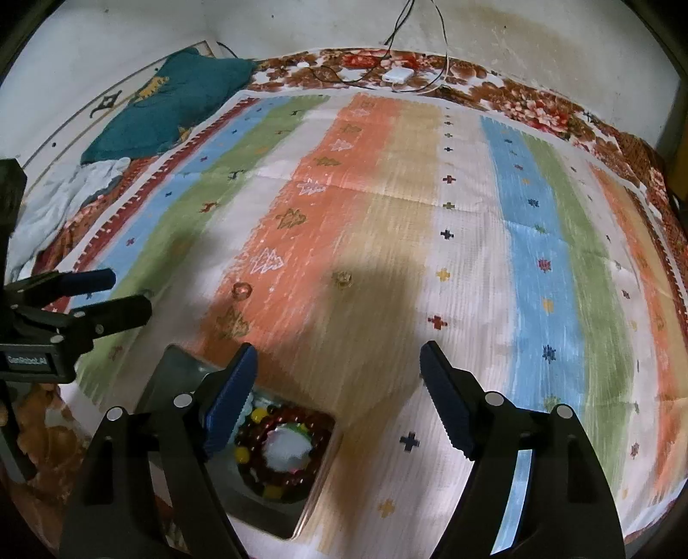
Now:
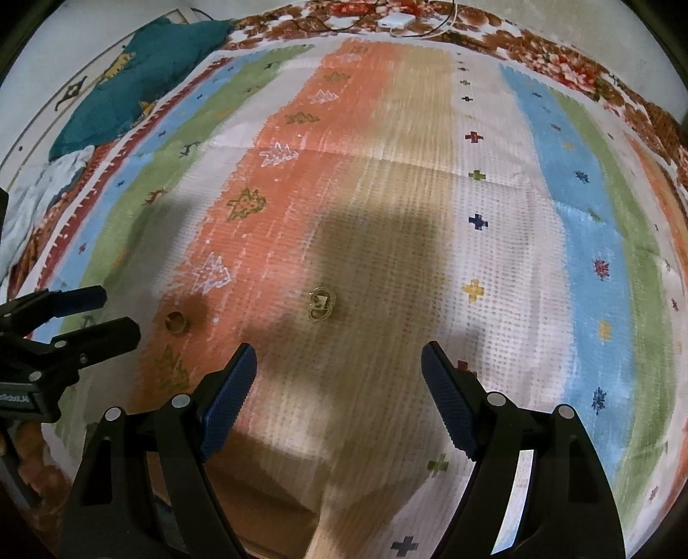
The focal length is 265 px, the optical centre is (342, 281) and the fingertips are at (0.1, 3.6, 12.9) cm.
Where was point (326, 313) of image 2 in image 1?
[349, 284]
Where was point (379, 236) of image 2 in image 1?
[382, 240]
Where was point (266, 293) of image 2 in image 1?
[308, 273]
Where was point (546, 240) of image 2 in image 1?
[496, 243]
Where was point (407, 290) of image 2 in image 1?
[400, 272]
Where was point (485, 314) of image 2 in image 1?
[452, 287]
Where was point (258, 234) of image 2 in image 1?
[302, 237]
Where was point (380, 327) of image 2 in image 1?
[383, 292]
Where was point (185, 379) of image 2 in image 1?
[245, 328]
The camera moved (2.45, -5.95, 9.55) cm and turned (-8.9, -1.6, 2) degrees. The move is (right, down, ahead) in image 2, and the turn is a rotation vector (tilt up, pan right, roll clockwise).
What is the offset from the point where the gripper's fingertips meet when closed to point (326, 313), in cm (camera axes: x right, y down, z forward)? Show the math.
In image 1: (349, 284)
Lens distortion: small
With the camera's turn undone = (349, 284) rotated by (8.9, 1.6, -2) degrees = (356, 242)
Parallax in y = 242 - 313 = -71 px
Pixels from centre = 242 - 281 = -39 px
Depth = (focal length * move down - pixels from centre * move ahead) / parallax = (265 * (-5.95) - (-39) * 9.55) / (-71) = (-1576.75 - (-372.45)) / (-71) = -1204.3 / (-71) = 17.0 cm
Right of the camera = (x - centre x) * depth / focal length = (326 - 342) * 17.0 / 265 = -1.0 cm
Down from the camera = (y - centre y) * depth / focal length = (313 - 281) * 17.0 / 265 = 2.1 cm
From the fingertips = (right, down, depth) - fingertips = (-1.0, 2.1, 17.0) - (0.1, 3.6, 12.9) = (-1.1, -1.5, 4.1) cm
Would the fingertips close on that exact spot? no
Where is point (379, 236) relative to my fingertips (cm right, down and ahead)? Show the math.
In image 1: (382, 240)
Lens distortion: small
With the camera's turn undone = (382, 240) rotated by (8.9, 1.6, -2) degrees = (389, 195)
Parallax in y = 195 - 236 = -41 px
Pixels from centre = 195 - 281 = -86 px
Depth = (focal length * move down - pixels from centre * move ahead) / parallax = (265 * (-5.95) - (-86) * 9.55) / (-41) = (-1576.75 - (-821.3)) / (-41) = -755.45 / (-41) = 18.4 cm
Right of the camera = (x - centre x) * depth / focal length = (379 - 342) * 18.4 / 265 = 2.6 cm
Down from the camera = (y - centre y) * depth / focal length = (236 - 281) * 18.4 / 265 = -3.1 cm
From the fingertips = (right, down, depth) - fingertips = (2.6, -3.1, 18.4) - (0.1, 3.6, 12.9) = (2.5, -6.7, 5.5) cm
Would the fingertips close on that exact spot? no
